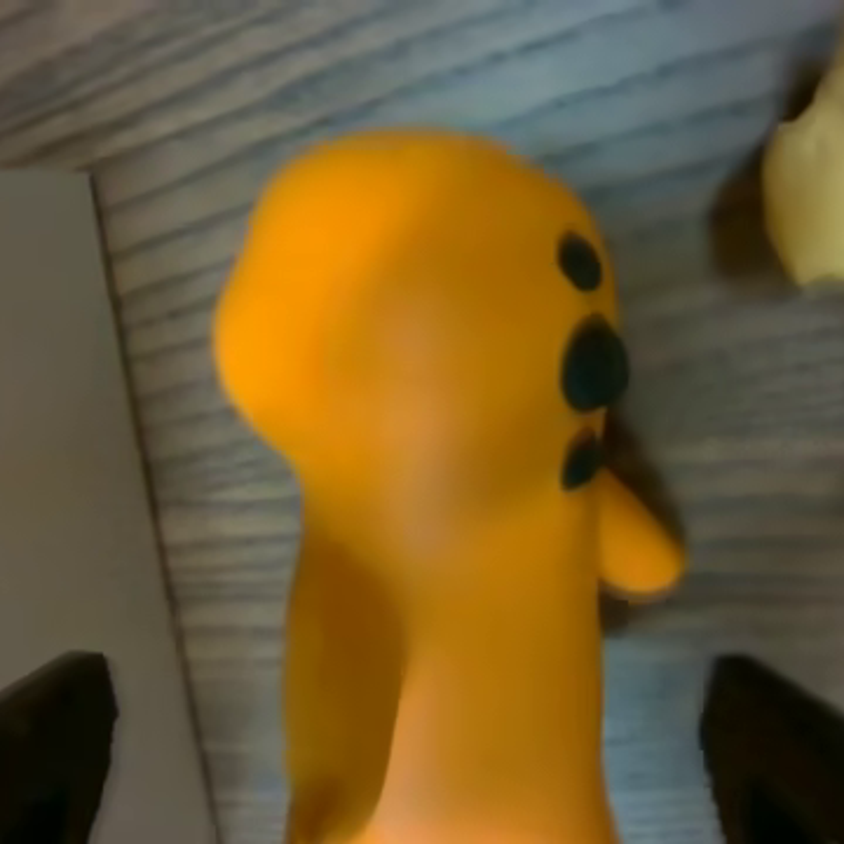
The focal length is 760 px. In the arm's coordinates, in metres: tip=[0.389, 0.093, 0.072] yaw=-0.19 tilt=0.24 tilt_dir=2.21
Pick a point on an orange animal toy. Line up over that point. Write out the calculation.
Orange animal toy: at (427, 446)
Where the gripper would land: (415, 631)
Offset right in the image: about 0.002 m
Offset up in the image: about 0.028 m
Image right, in the arm's axes = (cos(yaw), sin(yaw)) = (cos(-0.19), sin(-0.19)) = (0.982, -0.189)
Image up, in the arm's axes = (-sin(yaw), cos(yaw)) = (0.189, 0.982)
Move = offset right * image right + offset up * image up = 0.002 * (0.982, -0.189) + 0.028 * (0.189, 0.982) = (0.007, 0.027) m
New position = tip + move = (0.389, 0.093) + (0.007, 0.027) = (0.396, 0.120) m
Distance to move = sqrt(0.007^2 + 0.027^2) = 0.028 m
Lined up to begin with (within 0.02 m)? 0.028 >= 0.02, so no
